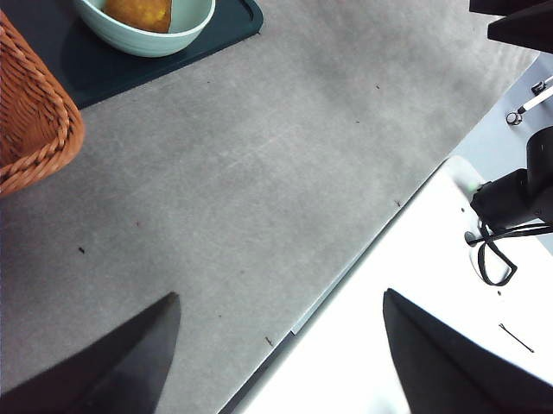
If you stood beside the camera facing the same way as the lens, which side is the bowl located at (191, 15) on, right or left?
left
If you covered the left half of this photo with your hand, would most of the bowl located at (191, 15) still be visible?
no
